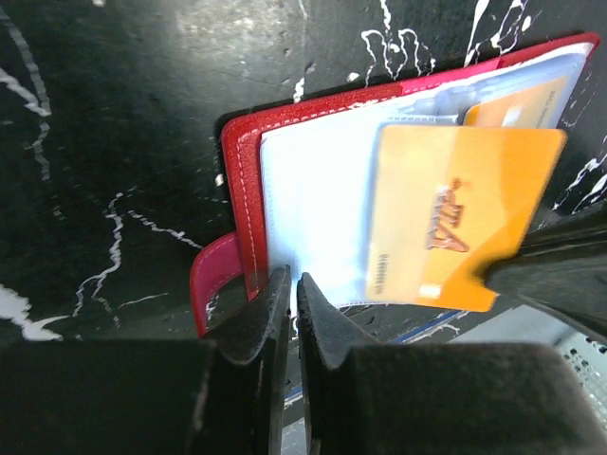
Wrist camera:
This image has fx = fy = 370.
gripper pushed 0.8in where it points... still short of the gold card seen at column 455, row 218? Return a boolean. false
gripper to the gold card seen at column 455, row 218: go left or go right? right
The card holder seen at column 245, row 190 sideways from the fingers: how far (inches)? left by 0.5in
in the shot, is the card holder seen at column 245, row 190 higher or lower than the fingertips higher
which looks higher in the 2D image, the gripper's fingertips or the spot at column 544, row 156 the spot at column 544, row 156
